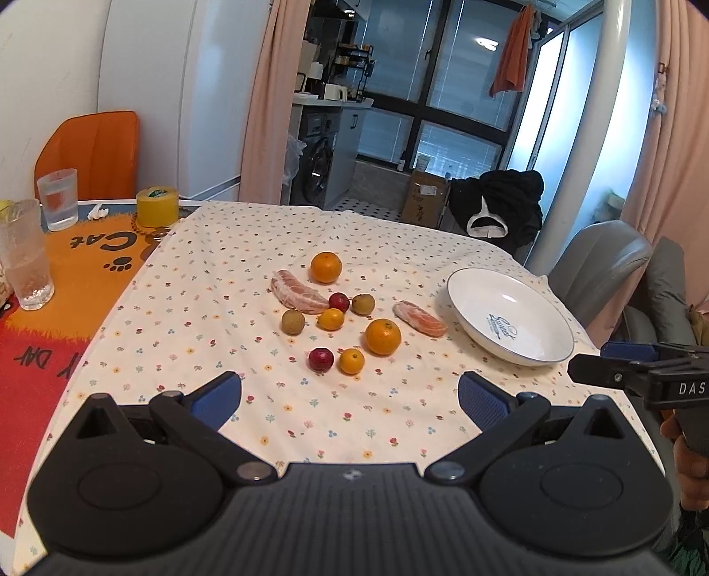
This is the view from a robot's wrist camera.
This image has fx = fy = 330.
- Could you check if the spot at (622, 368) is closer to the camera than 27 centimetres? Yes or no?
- Yes.
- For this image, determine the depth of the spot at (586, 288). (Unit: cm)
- 104.7 centimetres.
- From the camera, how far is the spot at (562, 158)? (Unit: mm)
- 1269 millimetres.
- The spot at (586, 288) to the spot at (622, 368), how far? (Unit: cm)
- 117.1 centimetres.
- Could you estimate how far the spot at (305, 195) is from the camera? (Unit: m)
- 1.962 metres.
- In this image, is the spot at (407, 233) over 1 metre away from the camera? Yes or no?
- No.
